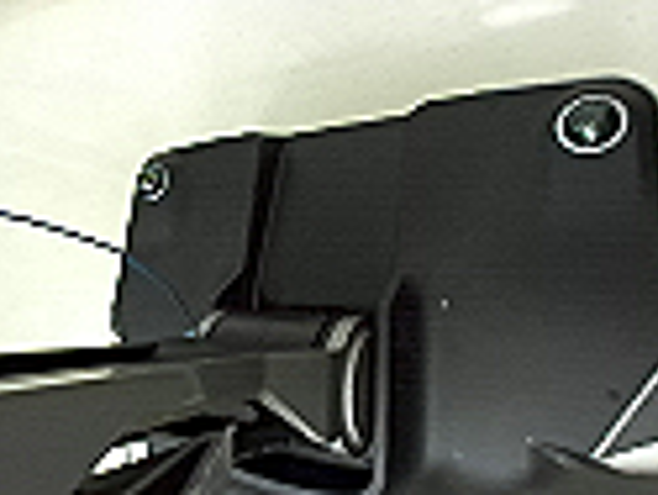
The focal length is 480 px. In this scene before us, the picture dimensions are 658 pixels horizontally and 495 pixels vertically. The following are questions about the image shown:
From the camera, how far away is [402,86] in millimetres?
821

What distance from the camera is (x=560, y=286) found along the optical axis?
16.70 inches

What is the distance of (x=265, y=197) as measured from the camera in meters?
0.612

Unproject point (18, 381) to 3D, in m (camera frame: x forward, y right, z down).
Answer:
(0.194, -0.131, 0.057)

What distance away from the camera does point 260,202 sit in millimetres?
605

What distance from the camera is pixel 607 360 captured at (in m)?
0.399

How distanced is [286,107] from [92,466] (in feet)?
2.600

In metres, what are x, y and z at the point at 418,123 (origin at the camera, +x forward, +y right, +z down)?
(0.502, 0.093, -0.130)

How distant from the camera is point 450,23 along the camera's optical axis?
0.799 metres

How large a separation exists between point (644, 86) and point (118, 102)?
1.075 m

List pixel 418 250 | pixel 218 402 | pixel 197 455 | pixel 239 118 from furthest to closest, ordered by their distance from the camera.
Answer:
pixel 239 118, pixel 418 250, pixel 218 402, pixel 197 455

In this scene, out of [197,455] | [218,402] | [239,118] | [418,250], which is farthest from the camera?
[239,118]

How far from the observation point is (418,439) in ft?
1.432

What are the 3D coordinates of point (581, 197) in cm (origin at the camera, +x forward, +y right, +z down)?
(43.0, 22.1, -4.4)

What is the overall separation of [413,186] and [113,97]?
0.947 metres

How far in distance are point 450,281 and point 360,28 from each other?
59.8 centimetres

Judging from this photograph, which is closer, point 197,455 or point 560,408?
point 197,455

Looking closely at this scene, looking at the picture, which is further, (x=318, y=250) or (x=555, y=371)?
(x=318, y=250)

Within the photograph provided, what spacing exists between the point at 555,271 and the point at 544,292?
0.82 inches

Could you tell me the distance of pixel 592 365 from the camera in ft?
1.322

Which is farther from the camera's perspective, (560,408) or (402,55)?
(402,55)

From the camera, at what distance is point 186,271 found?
61.5 cm

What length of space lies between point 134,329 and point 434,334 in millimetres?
415
